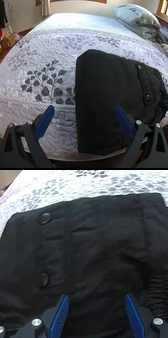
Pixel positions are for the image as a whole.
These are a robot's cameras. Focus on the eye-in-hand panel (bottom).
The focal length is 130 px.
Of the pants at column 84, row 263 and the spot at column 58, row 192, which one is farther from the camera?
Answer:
The spot at column 58, row 192 lies farther out.
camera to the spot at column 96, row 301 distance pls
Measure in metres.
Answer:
It's roughly 0.125 m from the lens.
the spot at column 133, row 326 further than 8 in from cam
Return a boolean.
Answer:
false
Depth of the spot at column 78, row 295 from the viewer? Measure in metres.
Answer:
The depth is 0.131 m.
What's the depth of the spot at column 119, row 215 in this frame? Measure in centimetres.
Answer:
15.0 cm or so.
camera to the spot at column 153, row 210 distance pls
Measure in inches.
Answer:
It's 5.6 in away.
